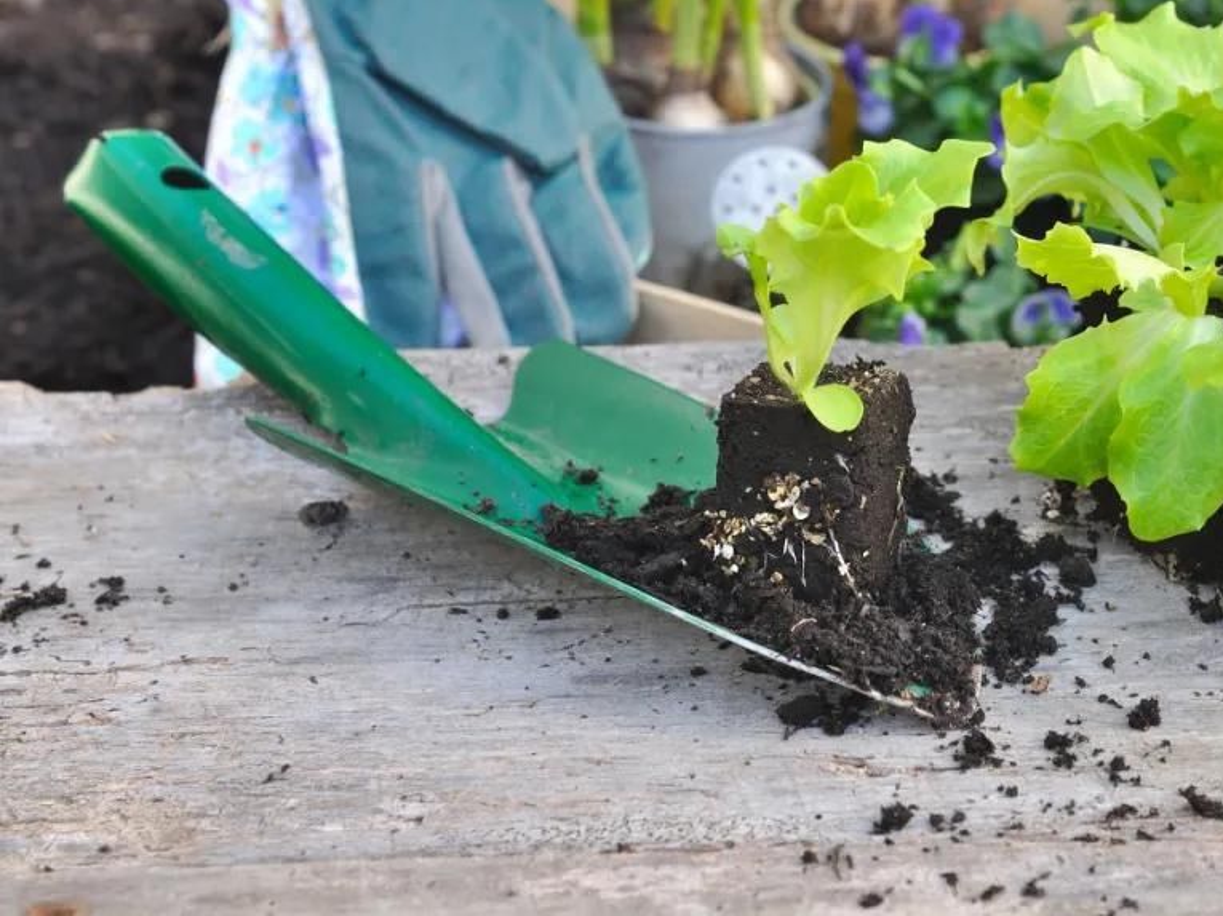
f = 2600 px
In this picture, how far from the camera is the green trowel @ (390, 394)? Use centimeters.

60.5 centimeters

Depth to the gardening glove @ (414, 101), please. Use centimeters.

78.1 centimeters

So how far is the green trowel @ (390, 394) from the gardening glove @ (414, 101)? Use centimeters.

19.6 centimeters

